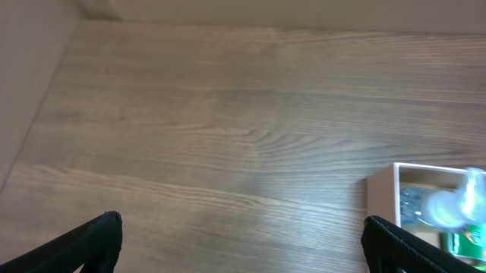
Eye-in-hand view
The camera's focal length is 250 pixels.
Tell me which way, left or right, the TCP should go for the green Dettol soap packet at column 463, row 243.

right

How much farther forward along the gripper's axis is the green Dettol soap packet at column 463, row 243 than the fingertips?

17.8 centimeters

